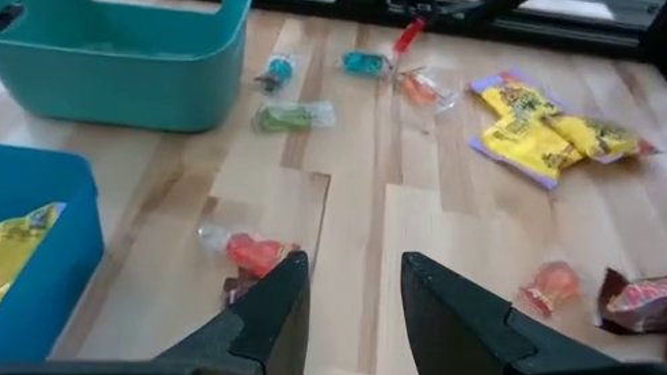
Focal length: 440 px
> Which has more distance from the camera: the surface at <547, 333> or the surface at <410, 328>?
The surface at <410, 328>.
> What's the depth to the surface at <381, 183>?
Approx. 13.8 inches.
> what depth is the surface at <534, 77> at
Approx. 19.6 inches.
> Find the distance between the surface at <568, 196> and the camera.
Approx. 14.2 inches.
